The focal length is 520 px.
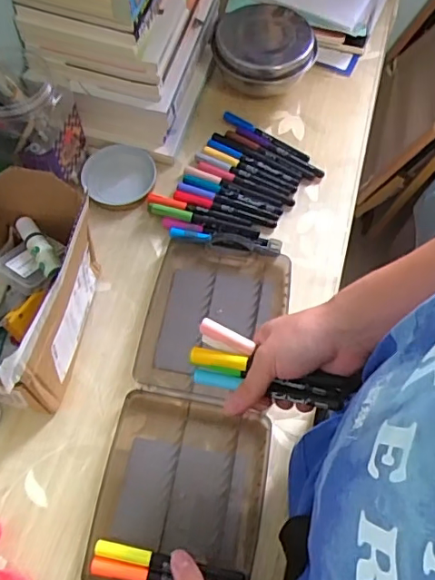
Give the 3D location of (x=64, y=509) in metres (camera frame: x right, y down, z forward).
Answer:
(-0.143, 0.205, 0.485)

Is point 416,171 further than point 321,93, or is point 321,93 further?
point 416,171

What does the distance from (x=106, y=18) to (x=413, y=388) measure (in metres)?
0.511

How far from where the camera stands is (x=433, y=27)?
127.5cm

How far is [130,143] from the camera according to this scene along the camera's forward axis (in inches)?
26.95

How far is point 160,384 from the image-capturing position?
21.28 inches

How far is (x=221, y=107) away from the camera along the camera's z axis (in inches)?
27.97

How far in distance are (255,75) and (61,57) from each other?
24.4 centimetres

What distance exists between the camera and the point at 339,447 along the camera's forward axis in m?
0.314

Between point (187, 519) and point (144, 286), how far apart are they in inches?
9.86

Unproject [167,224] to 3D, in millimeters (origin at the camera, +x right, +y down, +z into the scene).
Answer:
(-61, -79, 622)

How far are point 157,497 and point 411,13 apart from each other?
1262 millimetres

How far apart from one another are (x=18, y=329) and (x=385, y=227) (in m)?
0.992

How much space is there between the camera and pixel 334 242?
633mm

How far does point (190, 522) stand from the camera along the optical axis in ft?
1.616

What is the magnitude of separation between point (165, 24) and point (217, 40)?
75mm

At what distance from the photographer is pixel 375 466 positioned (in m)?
0.259

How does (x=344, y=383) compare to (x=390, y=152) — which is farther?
(x=390, y=152)

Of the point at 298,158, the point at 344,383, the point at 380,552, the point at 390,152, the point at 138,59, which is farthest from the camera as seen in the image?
the point at 390,152

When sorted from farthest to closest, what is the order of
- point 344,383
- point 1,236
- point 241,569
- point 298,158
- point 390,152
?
1. point 390,152
2. point 298,158
3. point 1,236
4. point 241,569
5. point 344,383

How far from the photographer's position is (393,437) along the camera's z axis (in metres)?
0.252

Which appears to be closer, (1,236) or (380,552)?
(380,552)

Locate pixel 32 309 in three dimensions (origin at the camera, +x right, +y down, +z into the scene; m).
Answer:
(-0.177, 0.018, 0.490)
